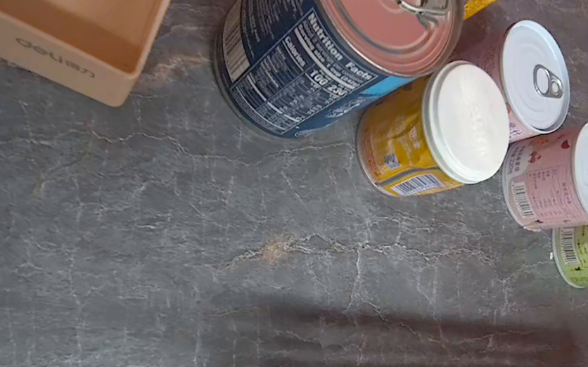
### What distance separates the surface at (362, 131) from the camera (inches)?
12.5 in from the camera.

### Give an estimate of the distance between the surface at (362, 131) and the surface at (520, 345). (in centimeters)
It's about 21.7 cm.

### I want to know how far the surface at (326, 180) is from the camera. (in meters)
The surface at (326, 180) sits about 0.308 m away.

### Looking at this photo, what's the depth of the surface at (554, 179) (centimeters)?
It's roughly 34.9 cm from the lens.

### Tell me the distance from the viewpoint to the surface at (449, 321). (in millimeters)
I'd say 339 mm.

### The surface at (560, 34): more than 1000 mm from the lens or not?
nope

